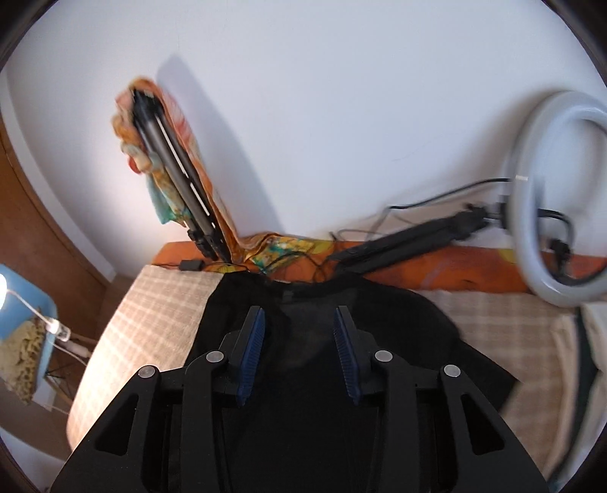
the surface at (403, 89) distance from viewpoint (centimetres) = 15
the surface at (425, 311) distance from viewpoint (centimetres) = 20
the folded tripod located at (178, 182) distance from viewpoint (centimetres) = 26
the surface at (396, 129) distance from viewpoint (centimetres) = 18
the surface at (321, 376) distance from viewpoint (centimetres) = 20
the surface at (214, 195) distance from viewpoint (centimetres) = 30
